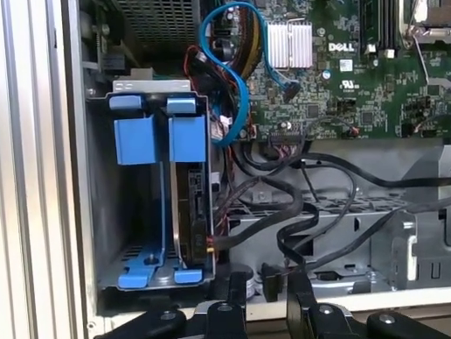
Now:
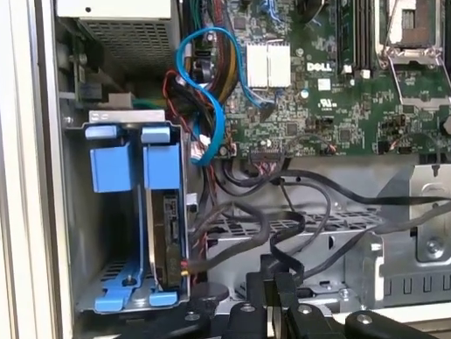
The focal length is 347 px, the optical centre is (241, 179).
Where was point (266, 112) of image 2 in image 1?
[290, 92]
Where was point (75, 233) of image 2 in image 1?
[97, 209]
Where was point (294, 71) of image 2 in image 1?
[316, 51]
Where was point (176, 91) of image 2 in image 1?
[197, 68]
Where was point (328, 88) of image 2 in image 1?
[350, 68]
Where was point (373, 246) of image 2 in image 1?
[405, 224]
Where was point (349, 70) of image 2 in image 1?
[373, 49]
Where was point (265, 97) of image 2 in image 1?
[287, 77]
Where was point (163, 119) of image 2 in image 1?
[188, 90]
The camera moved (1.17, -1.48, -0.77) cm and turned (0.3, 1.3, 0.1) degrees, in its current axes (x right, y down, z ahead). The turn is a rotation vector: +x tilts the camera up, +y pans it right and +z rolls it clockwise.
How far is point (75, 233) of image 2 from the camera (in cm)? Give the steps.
Same point in image 1: (97, 209)
Lens distortion: small
Corrected for the turn = (97, 209) rotated by (-0.3, -1.3, -0.1) degrees = (88, 211)
Shift in y = 211 - 233 = -22 px
Pixels from centre = 211 - 179 = 32 px
Depth = (focal length * move down - pixels from centre * move ahead) / shift = (347 * (-1.48) - 32 * (-0.77)) / (-22) = (-513.56 - (-24.64)) / (-22) = -488.92 / (-22) = 22.2 cm
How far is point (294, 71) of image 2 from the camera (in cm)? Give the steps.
Same point in image 1: (316, 51)
Lens distortion: small
Corrected for the turn = (316, 51) rotated by (-0.3, -1.3, -0.1) degrees = (307, 54)
Shift in y = 54 - 71 = -17 px
Pixels from centre = 54 - 179 = -125 px
Depth = (focal length * move down - pixels from centre * move ahead) / shift = (347 * (-1.48) - (-125) * (-0.77)) / (-17) = (-513.56 - 96.25) / (-17) = -609.81 / (-17) = 35.9 cm
